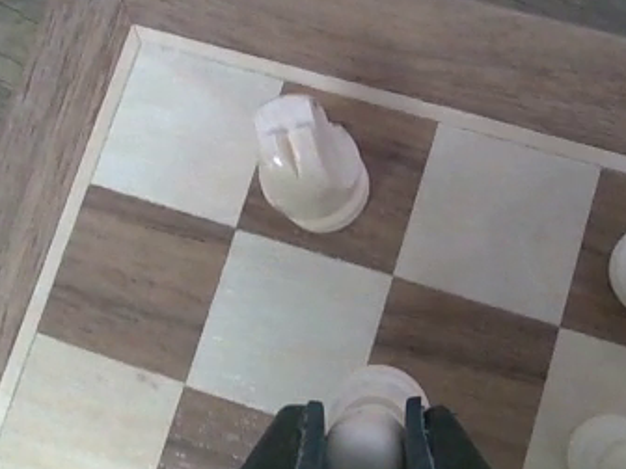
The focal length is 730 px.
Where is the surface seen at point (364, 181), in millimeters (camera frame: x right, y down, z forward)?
(9, -10, 130)

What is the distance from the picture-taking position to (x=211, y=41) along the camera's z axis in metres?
0.143

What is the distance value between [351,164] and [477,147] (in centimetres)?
2.9

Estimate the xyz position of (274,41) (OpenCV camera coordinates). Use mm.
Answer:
(-7, -38, 141)

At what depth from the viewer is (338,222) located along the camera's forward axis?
0.132 meters

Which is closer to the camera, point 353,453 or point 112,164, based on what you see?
point 353,453

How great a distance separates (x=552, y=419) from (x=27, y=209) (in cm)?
10.5

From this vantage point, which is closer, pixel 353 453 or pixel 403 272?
pixel 353 453

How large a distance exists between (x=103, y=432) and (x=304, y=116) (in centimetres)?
7.4

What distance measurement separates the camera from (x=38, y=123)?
146 millimetres

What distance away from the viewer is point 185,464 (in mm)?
134

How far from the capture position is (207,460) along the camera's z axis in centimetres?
13.3

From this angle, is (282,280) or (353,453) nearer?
(353,453)

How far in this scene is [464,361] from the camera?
128 millimetres

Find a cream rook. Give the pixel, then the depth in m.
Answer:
(310, 166), 0.099 m

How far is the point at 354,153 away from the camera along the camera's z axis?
4.71 inches

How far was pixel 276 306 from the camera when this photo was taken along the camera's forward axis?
13.5 centimetres

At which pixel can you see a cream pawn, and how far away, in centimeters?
(367,397), 11.4 centimeters
